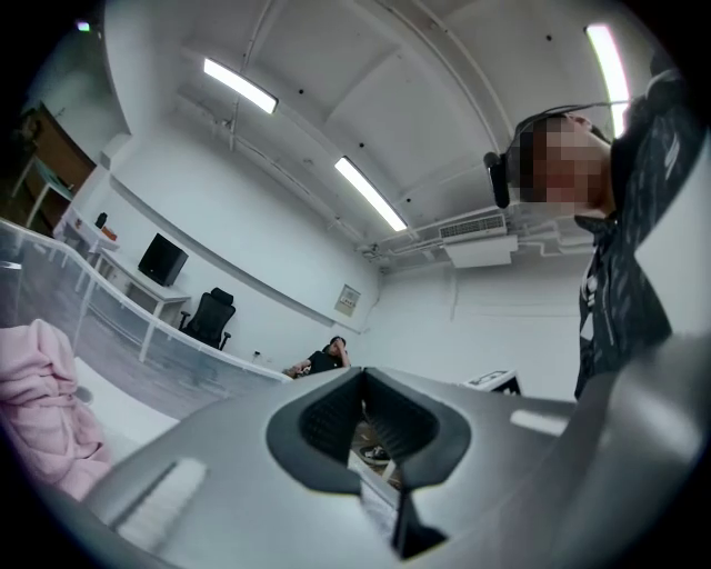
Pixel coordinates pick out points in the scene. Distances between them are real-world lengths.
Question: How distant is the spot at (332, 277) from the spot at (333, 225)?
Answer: Approx. 3.1 feet.

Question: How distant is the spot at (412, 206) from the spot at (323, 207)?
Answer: Approx. 4.8 feet.

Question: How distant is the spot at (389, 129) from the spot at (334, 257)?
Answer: Approx. 7.3 feet.

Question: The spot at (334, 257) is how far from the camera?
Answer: Approx. 10.4 feet.

